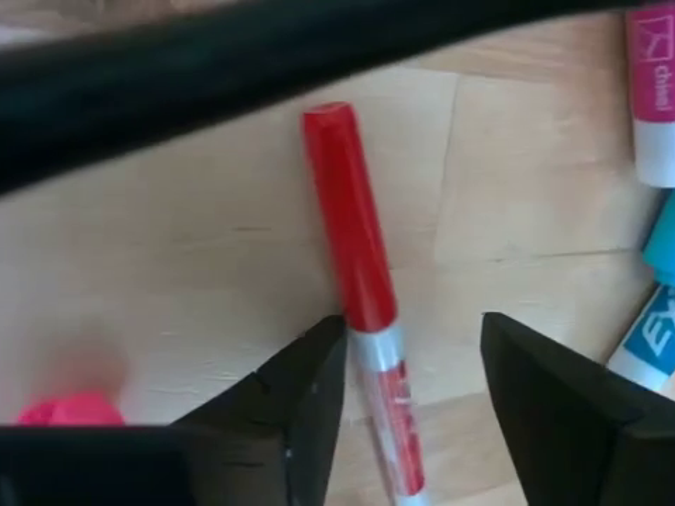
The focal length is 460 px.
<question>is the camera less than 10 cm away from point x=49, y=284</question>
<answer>Yes</answer>
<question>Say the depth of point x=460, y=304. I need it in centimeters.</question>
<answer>Roughly 10.3 cm</answer>
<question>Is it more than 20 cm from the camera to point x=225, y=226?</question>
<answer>No</answer>
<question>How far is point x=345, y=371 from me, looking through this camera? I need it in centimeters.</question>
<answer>Roughly 10.1 cm</answer>
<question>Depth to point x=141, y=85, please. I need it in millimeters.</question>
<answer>Roughly 70 mm</answer>
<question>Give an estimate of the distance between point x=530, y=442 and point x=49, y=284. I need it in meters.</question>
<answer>Roughly 0.085 m</answer>
